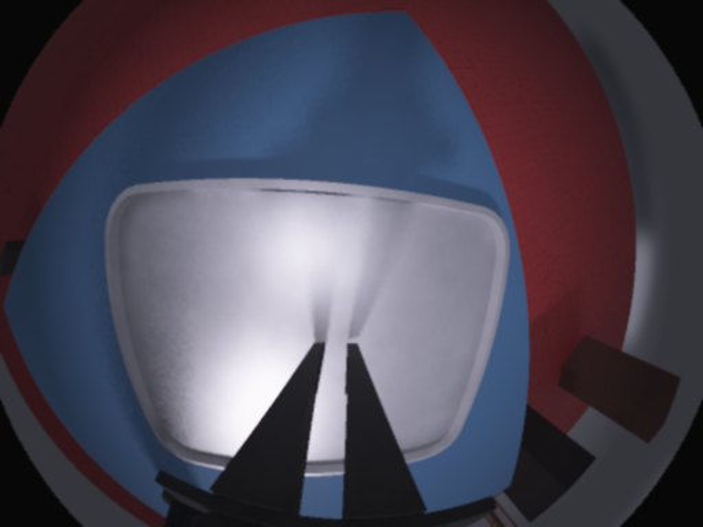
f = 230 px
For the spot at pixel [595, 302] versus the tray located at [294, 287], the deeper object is the spot at pixel [595, 302].
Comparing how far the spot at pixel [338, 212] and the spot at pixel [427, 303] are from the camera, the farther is the spot at pixel [427, 303].
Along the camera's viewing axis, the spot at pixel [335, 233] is 14.1 cm out.
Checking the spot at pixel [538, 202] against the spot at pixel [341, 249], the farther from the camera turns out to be the spot at pixel [538, 202].
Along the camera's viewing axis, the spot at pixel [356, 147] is 13.8 cm out.
